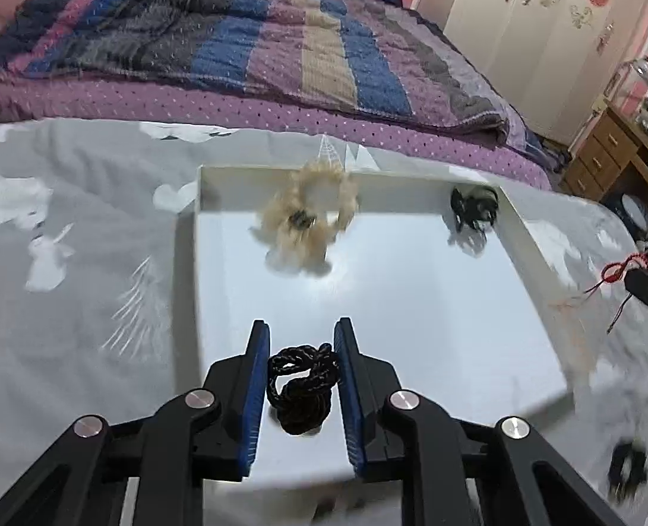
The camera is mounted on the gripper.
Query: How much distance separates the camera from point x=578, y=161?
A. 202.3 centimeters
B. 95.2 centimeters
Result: A. 202.3 centimeters
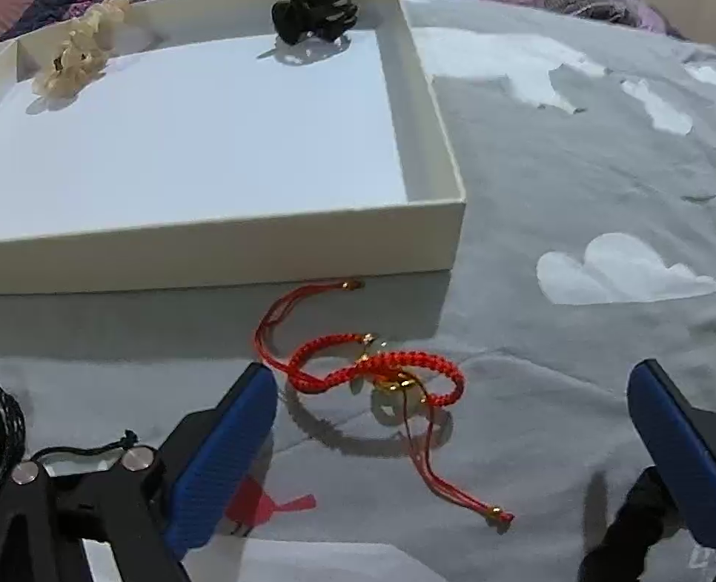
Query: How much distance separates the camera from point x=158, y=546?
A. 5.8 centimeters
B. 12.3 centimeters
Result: A. 5.8 centimeters
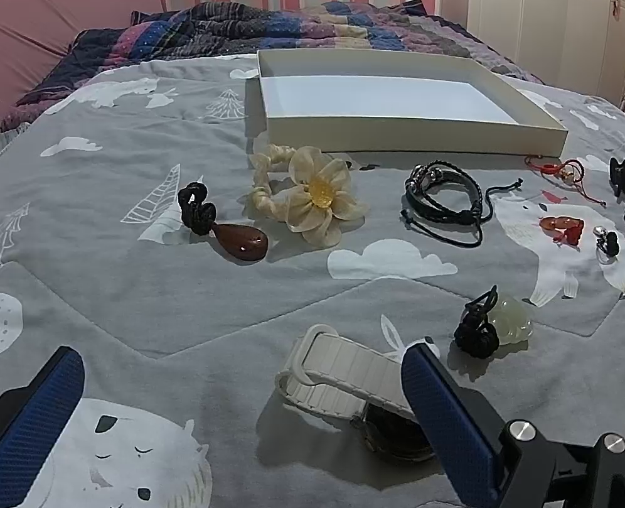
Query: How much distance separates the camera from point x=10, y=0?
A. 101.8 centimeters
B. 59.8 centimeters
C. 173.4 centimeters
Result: A. 101.8 centimeters
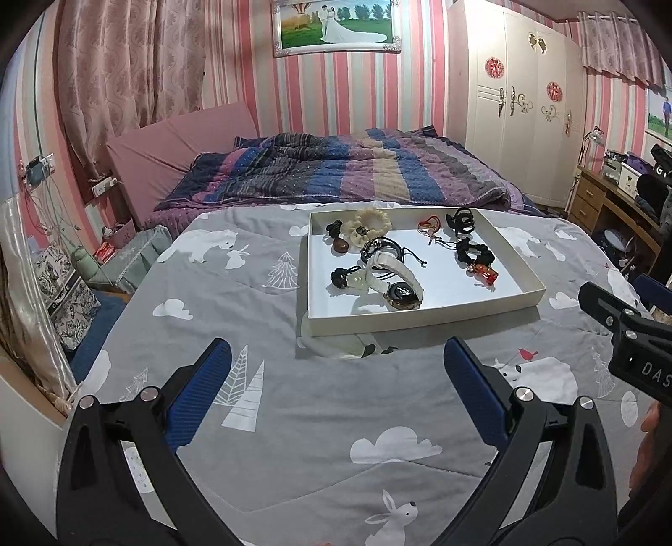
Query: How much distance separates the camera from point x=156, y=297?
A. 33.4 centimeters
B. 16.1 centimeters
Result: A. 33.4 centimeters
